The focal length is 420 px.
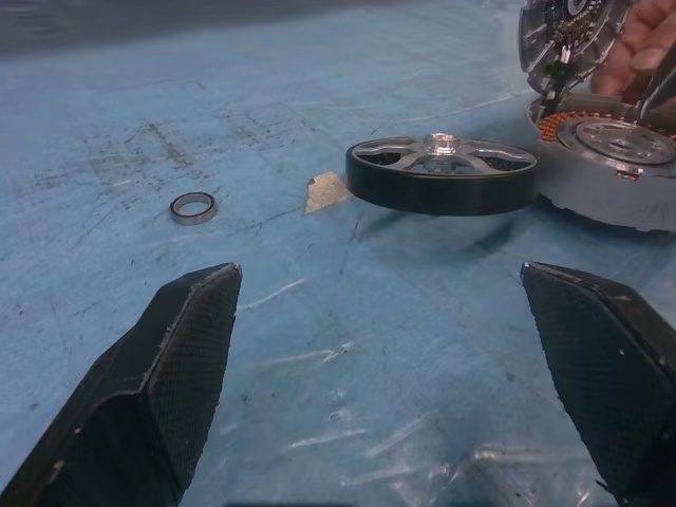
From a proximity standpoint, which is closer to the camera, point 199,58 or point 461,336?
point 461,336

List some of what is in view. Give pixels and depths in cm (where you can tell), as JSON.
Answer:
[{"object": "pale scrap", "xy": [326, 190], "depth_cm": 20.5}, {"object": "small metal ring", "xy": [195, 206]}]

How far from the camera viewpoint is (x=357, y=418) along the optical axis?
4.67 inches

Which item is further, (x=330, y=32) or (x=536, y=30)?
(x=330, y=32)

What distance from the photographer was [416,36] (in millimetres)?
419

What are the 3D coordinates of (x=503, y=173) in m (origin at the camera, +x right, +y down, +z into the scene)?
(0.058, -0.029, 0.147)

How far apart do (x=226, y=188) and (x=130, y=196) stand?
45 millimetres

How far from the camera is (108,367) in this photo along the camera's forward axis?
62mm

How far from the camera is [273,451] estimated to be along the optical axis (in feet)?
0.36

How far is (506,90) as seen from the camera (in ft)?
1.04

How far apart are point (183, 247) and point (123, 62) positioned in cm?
25.1

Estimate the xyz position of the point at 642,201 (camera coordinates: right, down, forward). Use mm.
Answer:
(123, -22, 166)

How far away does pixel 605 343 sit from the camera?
0.07 metres

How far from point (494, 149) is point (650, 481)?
0.472 feet

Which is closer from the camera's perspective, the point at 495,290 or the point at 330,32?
the point at 495,290

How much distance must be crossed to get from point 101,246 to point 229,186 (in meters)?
0.06

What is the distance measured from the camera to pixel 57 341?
0.440ft

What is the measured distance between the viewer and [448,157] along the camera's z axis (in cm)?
16.9
